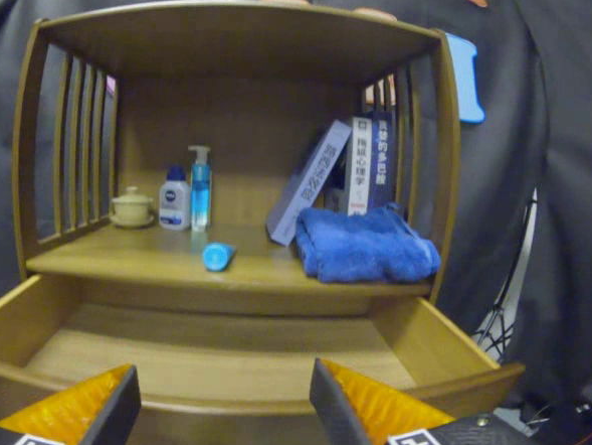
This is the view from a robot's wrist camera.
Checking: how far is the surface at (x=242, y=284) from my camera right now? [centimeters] 36.8
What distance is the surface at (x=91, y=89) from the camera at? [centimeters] 47.6
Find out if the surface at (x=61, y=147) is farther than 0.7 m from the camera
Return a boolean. false
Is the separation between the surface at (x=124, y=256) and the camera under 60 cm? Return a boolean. true
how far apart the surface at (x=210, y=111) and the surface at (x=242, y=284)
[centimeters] 48.4
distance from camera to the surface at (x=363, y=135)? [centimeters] 54.8
